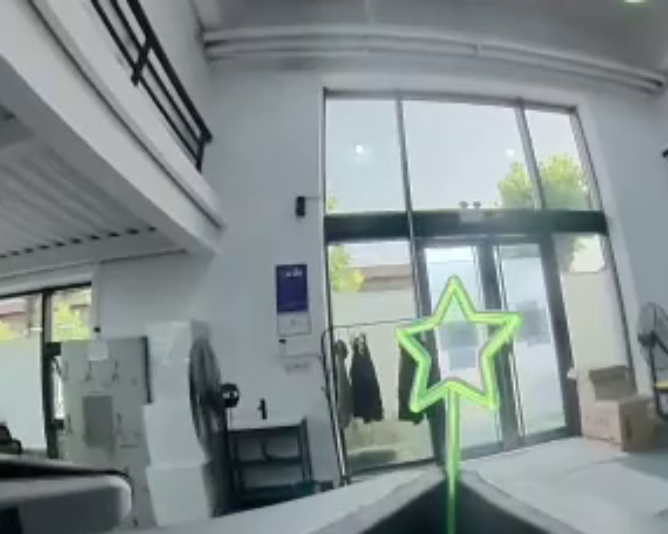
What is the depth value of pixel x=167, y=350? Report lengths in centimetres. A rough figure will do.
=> 303
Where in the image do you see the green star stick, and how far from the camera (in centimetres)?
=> x=458, y=343, 340 cm
